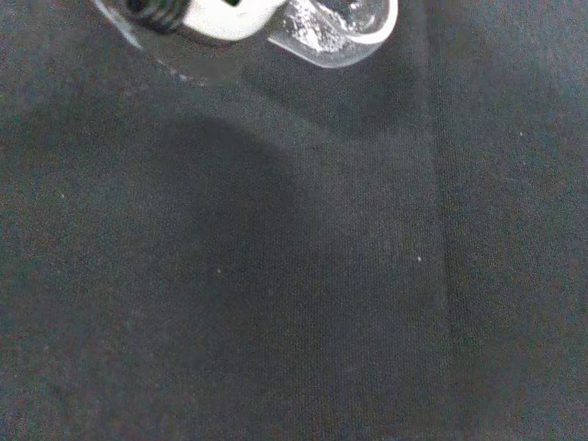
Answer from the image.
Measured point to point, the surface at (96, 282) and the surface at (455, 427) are 3.6 inches apart.
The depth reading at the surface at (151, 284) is 5.1 inches.
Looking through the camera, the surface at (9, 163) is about 5.1 inches away.
